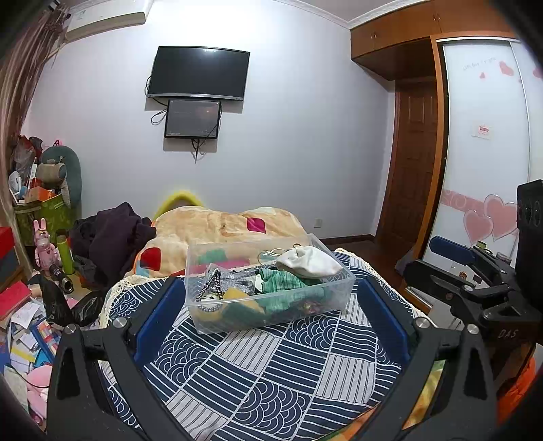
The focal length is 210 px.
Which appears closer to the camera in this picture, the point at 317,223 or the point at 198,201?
the point at 198,201

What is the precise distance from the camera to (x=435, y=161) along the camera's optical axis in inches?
40.44

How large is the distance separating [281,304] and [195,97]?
150.0cm

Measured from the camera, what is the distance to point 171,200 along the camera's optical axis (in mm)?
1469

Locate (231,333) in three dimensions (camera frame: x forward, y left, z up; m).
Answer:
(0.276, 0.060, -0.172)

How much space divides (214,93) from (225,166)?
0.579m

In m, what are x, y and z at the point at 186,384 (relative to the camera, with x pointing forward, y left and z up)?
(0.184, 0.107, -0.207)

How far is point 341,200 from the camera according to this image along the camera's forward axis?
2.096 metres

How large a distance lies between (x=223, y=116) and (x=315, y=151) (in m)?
0.863

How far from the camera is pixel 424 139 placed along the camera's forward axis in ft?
5.286

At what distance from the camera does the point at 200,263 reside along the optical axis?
1.267 feet

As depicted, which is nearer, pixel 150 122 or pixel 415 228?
pixel 150 122

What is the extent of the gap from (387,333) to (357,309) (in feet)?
0.965

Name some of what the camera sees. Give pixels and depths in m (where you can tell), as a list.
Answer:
- beige blanket (221, 227): 0.832 m
- white pouch (307, 261): 0.328 m
- clear plastic bin (272, 314)

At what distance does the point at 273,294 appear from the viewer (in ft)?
0.873

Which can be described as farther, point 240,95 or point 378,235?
point 378,235

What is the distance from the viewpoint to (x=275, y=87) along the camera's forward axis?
147.6 cm

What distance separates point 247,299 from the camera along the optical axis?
255 millimetres
